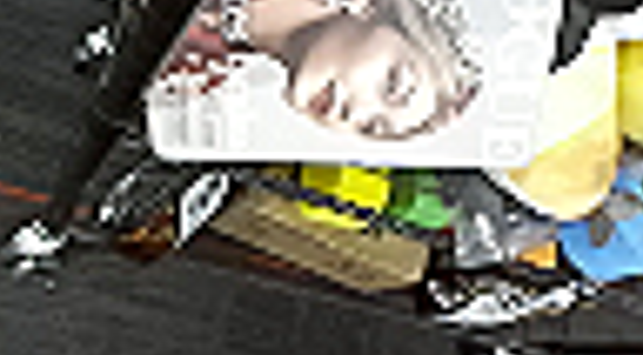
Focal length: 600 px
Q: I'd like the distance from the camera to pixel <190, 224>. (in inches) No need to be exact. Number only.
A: 28
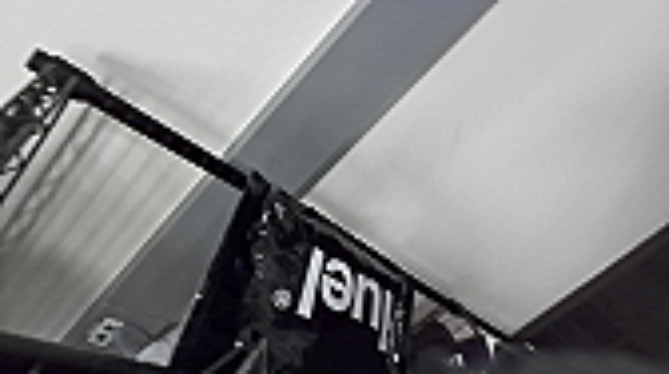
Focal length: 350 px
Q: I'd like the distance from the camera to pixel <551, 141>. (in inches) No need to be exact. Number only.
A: 24
